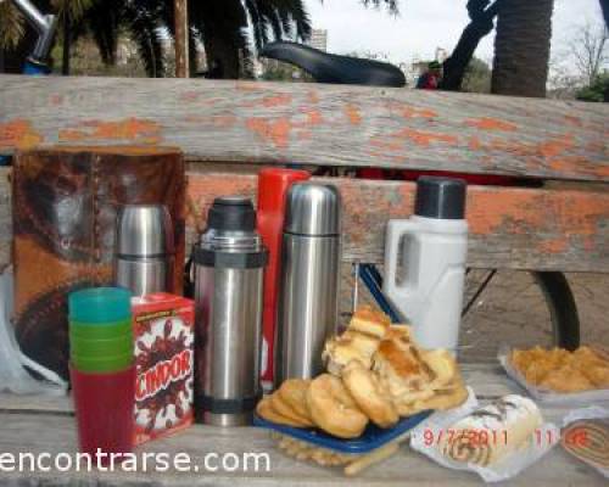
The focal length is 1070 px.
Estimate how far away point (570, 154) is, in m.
1.84
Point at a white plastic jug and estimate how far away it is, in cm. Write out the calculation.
Location: (430, 263)
Opposite edges: (425, 347), (434, 177)
Apparent size = √((434 − 425)² + (347 − 177)²) = 170 px
Real size ≈ 25.1 cm
Distance = focal length × real size / apparent size = 1070 × 25.1 / 170 = 158.0 cm
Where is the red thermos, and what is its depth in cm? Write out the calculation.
Location: (272, 241)
Opposite edges: (264, 387), (277, 171)
Apparent size = √((277 − 264)² + (387 − 171)²) = 216 px
Real size ≈ 31.6 cm
Distance = focal length × real size / apparent size = 1070 × 31.6 / 216 = 156.5 cm
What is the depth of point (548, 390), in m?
1.55
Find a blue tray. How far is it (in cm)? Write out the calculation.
Location: (347, 446)
Opposite edges: (255, 425), (428, 416)
Apparent size = √((428 − 255)² + (425 − 416)²) = 173 px
Real size ≈ 21.1 cm
Distance = focal length × real size / apparent size = 1070 × 21.1 / 173 = 130.5 cm
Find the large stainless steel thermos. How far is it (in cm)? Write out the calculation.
Location: (228, 313)
Opposite edges: (225, 425), (233, 196)
Apparent size = √((233 − 225)² + (425 − 196)²) = 229 px
Real size ≈ 30.0 cm
Distance = focal length × real size / apparent size = 1070 × 30.0 / 229 = 140.2 cm
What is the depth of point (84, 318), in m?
1.24
